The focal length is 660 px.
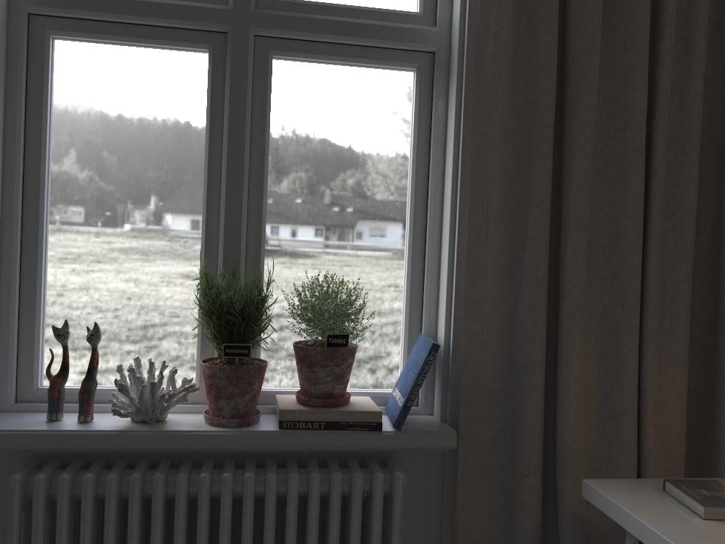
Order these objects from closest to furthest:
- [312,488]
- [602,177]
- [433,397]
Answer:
1. [312,488]
2. [602,177]
3. [433,397]

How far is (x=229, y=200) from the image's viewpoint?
1.60m

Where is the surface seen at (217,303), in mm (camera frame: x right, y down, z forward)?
(-322, 69, 1458)

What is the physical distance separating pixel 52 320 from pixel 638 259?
55.1 inches

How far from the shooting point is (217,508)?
5.07ft

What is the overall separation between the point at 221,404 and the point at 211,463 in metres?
0.14

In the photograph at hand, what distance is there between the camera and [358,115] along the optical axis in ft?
5.53

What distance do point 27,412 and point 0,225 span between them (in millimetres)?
438

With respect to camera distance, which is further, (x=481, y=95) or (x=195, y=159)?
(x=195, y=159)

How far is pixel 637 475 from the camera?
153cm

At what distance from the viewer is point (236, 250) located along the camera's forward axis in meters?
1.60

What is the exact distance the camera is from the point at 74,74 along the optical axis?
1583 mm

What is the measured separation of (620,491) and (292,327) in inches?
33.0

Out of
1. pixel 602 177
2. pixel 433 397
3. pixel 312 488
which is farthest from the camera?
pixel 433 397

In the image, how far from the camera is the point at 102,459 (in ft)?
4.87

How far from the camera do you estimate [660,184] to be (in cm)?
154

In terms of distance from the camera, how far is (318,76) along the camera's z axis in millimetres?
1670

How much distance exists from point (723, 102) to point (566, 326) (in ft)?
2.32

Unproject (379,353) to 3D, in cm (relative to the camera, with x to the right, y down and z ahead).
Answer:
(4, 21, 171)

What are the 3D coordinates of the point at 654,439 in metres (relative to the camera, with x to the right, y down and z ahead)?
(0.68, 0.39, 1.53)

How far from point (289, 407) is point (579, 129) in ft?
2.98

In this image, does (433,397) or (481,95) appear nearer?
(481,95)

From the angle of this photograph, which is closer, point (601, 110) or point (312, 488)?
point (312, 488)
